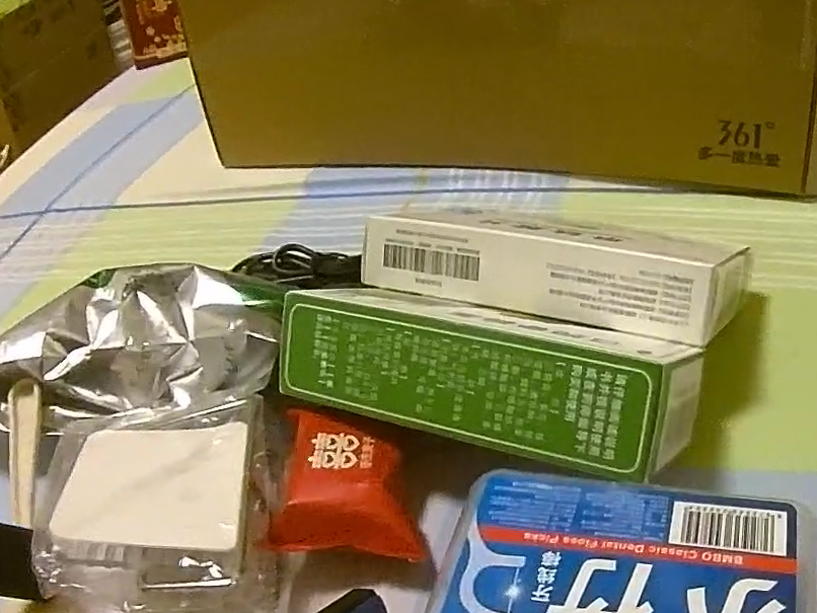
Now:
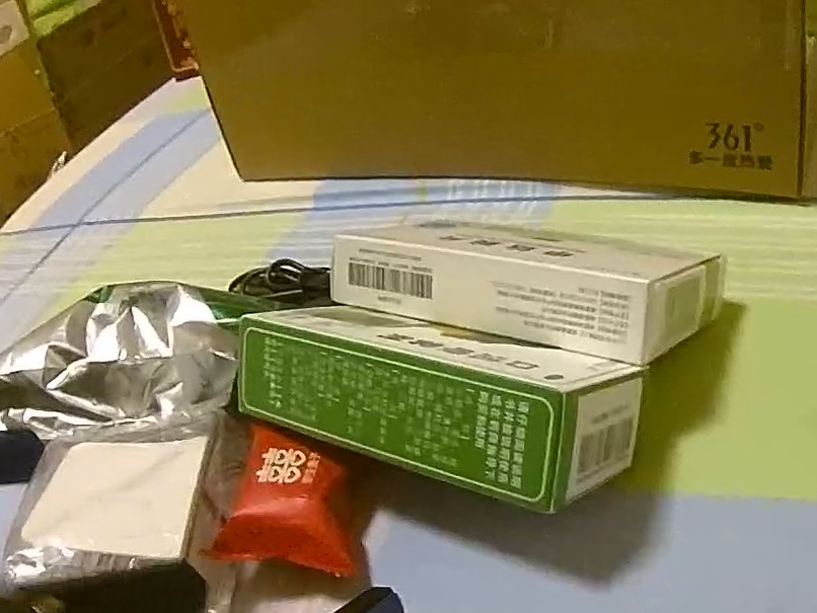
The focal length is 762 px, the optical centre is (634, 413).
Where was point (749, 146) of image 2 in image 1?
[759, 143]
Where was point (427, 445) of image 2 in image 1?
[509, 420]
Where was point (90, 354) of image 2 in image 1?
[93, 341]
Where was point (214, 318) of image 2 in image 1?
[241, 300]
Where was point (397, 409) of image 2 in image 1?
[476, 385]
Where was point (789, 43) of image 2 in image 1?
[805, 45]
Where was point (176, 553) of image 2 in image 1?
[233, 545]
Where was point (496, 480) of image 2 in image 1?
[586, 454]
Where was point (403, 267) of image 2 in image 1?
[447, 249]
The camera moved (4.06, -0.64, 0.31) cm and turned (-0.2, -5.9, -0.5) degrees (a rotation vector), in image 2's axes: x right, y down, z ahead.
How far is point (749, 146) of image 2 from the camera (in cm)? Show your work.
In image 1: (759, 143)
Lens distortion: too large to triangulate
Depth by eye ≈ 31.3 cm
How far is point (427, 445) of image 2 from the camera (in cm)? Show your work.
In image 1: (509, 420)
Lens distortion: small
Corrected for the turn = (509, 420) rotated by (0.2, 5.9, 0.5) degrees = (588, 417)
Shift in x = 588 - 427 = 161 px
Pixels from centre = 588 - 634 = -46 px
Depth = (focal length · move right - pixels from centre · move ahead) / shift = (762 · 4.06 - (-46) · 0.31) / 161 = (3093.72 - (-14.26)) / 161 = 3107.98 / 161 = 19.3 cm
